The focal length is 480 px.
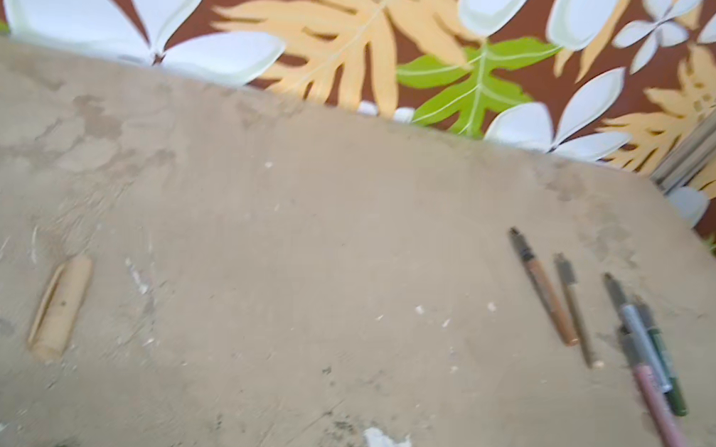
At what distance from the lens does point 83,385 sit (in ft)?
0.742

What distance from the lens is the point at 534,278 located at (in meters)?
0.432

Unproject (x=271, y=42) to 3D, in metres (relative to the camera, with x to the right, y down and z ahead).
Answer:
(-0.083, -0.157, 0.482)

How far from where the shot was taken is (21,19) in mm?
412

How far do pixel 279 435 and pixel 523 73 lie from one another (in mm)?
485

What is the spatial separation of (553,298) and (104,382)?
0.351 metres

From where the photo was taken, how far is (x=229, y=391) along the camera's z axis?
0.253 m

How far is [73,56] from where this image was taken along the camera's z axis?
0.395 metres

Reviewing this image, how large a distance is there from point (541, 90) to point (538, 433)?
1.348 feet

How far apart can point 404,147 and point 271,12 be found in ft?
0.558

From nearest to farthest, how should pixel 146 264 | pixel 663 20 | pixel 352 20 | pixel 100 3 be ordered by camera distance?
pixel 146 264 < pixel 100 3 < pixel 352 20 < pixel 663 20

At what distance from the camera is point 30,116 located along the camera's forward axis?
33.3 cm

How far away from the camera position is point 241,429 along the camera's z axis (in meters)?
0.241

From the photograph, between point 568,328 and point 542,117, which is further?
point 542,117

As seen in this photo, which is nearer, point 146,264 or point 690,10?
point 146,264

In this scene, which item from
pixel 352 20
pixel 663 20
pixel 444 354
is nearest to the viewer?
pixel 444 354

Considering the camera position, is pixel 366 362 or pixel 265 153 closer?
pixel 366 362

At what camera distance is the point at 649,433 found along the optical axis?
14.20 inches

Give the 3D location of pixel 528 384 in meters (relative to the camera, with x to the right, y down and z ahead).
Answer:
(0.126, 0.113, 0.345)

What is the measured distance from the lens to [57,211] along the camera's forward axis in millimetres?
290

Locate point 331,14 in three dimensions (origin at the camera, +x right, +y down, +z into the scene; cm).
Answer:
(-2.6, -17.9, 47.9)

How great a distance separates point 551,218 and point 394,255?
0.227 metres

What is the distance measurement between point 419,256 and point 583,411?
165 mm
